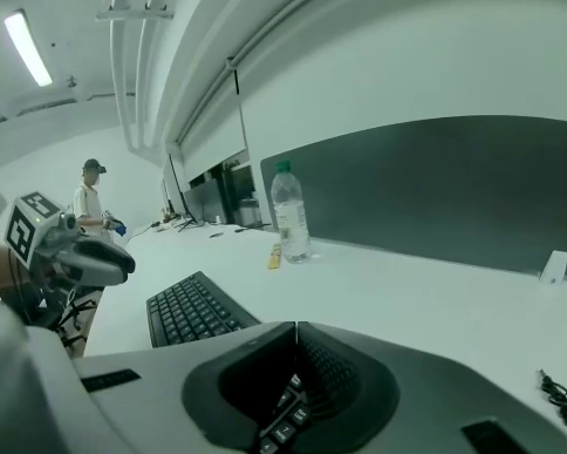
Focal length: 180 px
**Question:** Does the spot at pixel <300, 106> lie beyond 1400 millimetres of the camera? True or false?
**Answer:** False.

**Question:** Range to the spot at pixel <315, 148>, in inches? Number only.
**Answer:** 14.8

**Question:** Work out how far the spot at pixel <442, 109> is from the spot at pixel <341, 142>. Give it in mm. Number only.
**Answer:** 346

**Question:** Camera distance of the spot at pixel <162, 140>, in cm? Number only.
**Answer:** 230.0

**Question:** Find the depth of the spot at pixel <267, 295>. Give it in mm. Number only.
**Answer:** 299

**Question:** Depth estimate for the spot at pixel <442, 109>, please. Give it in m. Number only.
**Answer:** 0.324

